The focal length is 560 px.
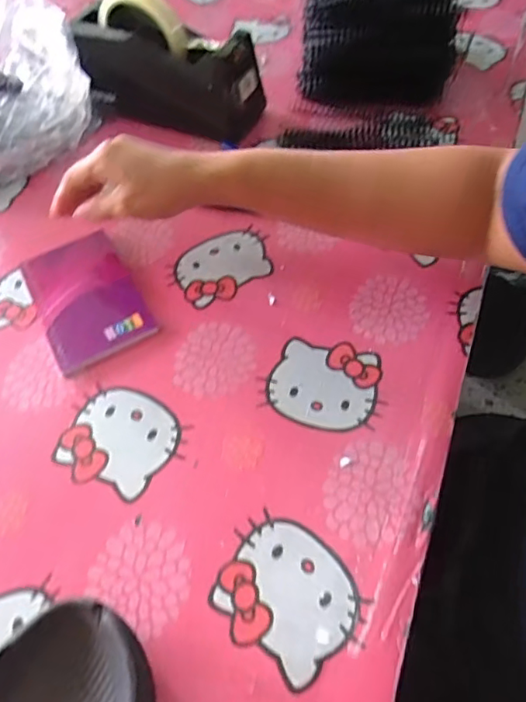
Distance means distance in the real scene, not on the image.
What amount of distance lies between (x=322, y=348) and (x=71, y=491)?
0.204 m

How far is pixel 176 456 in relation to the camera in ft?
1.286

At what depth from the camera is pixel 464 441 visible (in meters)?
0.483

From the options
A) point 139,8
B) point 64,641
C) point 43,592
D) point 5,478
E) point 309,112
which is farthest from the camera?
point 309,112

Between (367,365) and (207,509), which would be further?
(367,365)

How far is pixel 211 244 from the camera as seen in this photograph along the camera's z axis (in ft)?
1.634

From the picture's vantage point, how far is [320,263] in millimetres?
483

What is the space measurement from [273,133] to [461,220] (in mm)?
291

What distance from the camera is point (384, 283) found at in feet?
1.516

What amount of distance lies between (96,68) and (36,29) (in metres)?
0.066

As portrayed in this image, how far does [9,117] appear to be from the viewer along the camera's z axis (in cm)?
51.8

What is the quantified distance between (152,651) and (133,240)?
32.6 centimetres

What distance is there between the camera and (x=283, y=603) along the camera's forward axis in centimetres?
33.7

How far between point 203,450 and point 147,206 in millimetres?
179

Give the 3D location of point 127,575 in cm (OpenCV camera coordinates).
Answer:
(-8.2, 13.6, 35.1)

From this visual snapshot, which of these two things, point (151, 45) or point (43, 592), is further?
point (151, 45)

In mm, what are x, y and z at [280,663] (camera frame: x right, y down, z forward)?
(10, 172, 321)

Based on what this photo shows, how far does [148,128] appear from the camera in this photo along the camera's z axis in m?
0.598

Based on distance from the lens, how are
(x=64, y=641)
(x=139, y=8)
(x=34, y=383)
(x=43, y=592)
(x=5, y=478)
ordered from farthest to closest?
(x=139, y=8)
(x=34, y=383)
(x=5, y=478)
(x=43, y=592)
(x=64, y=641)

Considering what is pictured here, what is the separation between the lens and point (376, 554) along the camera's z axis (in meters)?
0.347

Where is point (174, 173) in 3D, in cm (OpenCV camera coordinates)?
(-6.2, -12.6, 38.8)

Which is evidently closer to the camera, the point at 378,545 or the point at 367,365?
the point at 378,545

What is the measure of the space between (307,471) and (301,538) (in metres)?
0.044
